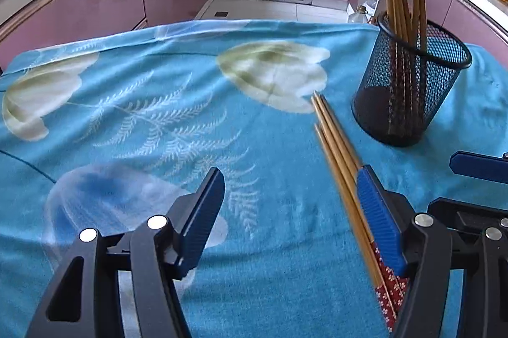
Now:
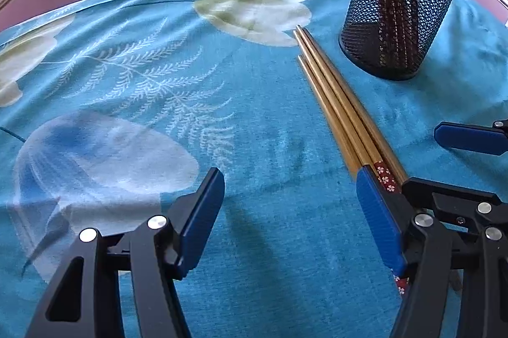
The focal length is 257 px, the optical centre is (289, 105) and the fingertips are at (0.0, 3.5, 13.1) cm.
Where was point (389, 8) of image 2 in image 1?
[400, 82]
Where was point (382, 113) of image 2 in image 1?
[386, 180]
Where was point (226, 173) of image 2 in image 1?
[252, 233]
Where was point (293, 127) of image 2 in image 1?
[308, 193]
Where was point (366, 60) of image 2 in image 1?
[375, 130]
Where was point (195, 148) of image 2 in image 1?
[224, 209]
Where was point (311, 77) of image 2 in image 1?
[325, 146]
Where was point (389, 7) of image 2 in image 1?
[400, 81]
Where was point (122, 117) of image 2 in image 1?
[155, 174]
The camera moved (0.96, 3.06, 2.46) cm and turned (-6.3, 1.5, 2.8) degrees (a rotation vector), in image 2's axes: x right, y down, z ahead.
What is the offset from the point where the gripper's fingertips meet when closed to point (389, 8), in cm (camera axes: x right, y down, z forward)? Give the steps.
Same point in image 1: (400, 82)
Lens distortion: too large to triangulate
Depth by eye ≈ 16.6 cm
Right of the camera ≈ 7.2 cm
Down from the camera ≈ -7.0 cm
From the fingertips = (right, down, depth) − fingertips = (7.2, -7.0, 16.6) − (0.0, 3.5, 13.1) = (7.2, -10.5, 3.5) cm
Would closing now pinch that exact spot? no
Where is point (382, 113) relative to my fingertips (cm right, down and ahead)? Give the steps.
Same point in image 1: (386, 180)
Lens distortion: too large to triangulate
Depth by eye ≈ 17.7 cm
Right of the camera ≈ 6.7 cm
Down from the camera ≈ 0.6 cm
From the fingertips = (right, down, depth) − fingertips = (6.7, 0.6, 17.7) − (0.0, 3.5, 13.1) = (6.7, -2.9, 4.6) cm
Would closing now pinch that exact spot? no
